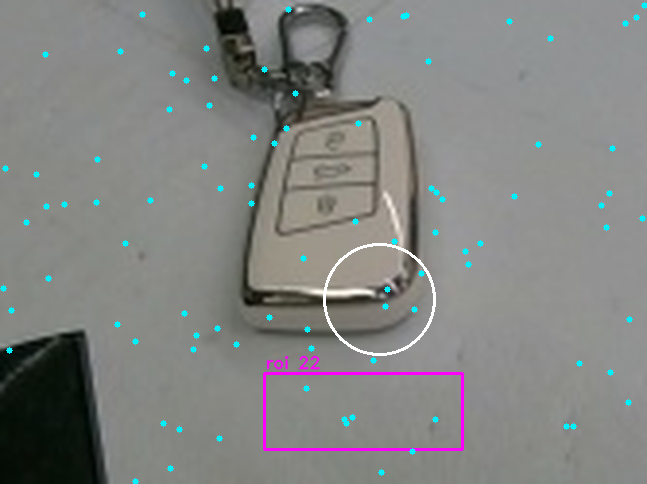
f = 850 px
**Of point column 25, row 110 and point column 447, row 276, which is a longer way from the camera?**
Point column 25, row 110.

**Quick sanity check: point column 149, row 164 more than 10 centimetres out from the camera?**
Yes.

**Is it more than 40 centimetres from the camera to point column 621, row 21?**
No.

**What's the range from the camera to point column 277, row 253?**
Approx. 18.7 centimetres.

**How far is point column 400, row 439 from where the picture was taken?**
Approx. 17.2 centimetres.

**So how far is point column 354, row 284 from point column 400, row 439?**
Approx. 3.4 centimetres.

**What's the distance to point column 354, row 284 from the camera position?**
Approx. 18.0 centimetres.

